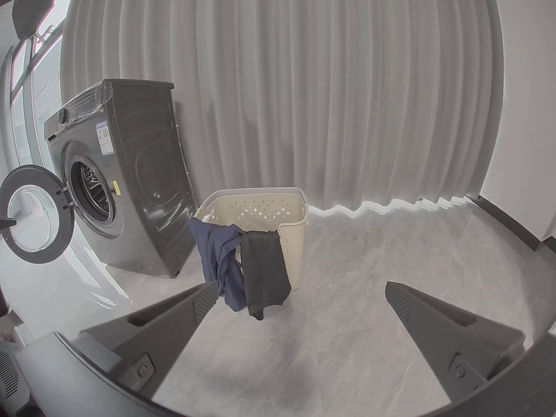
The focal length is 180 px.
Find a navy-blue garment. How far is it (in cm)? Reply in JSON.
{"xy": [216, 253], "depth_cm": 48.5}
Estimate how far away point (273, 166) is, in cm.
103.5
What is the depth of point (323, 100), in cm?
87.6
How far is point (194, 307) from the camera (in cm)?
7.4
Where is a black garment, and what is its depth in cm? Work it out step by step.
Location: (263, 268)
Endpoints: (243, 277), (287, 270)
Size in the image = √((287 - 243)² + (277 - 270)²) = 45 px
Physical size ≈ 13.9 cm
Depth = focal length × physical size / size in the image = 180 × 13.9 / 45 = 55.6 cm
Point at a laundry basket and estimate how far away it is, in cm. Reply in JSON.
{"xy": [269, 211], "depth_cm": 76.6}
